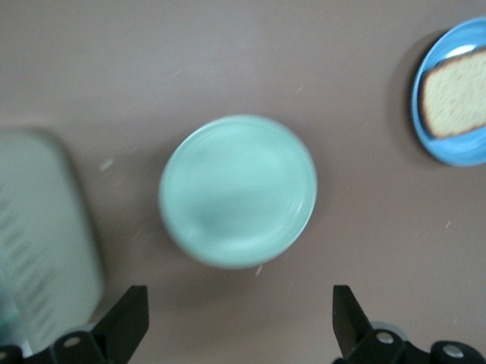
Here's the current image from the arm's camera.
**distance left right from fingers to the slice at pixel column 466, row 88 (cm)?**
That's 29.2cm to the right.

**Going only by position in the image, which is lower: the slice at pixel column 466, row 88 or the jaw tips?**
The jaw tips are lower in the image.

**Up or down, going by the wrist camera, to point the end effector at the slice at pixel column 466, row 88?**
The answer is up.

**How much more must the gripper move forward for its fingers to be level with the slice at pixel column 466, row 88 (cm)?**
27.7cm or so.

